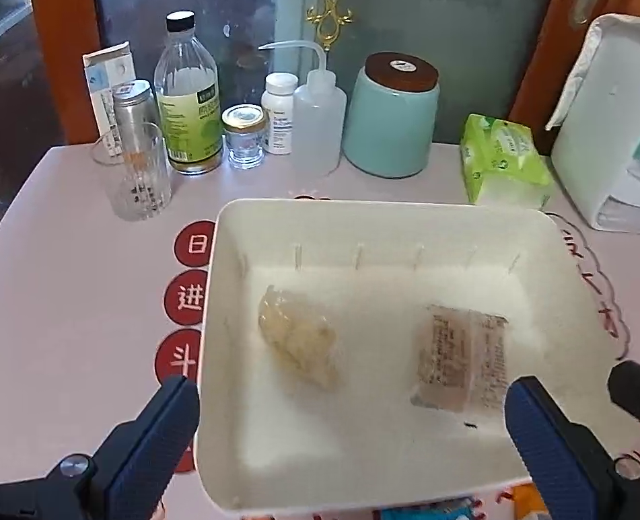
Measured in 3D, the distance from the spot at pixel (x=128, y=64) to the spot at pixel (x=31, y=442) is 0.444 meters.
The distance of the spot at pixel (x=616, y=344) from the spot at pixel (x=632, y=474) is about 0.416 meters.
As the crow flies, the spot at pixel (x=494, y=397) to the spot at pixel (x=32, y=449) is 0.394 meters.
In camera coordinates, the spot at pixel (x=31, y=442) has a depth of 0.273 meters.
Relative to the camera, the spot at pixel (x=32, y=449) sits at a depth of 0.270 meters.
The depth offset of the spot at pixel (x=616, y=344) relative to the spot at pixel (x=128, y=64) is -0.078 meters.
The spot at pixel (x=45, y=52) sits 0.413 meters from the camera.
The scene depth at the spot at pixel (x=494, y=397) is 0.290 meters.
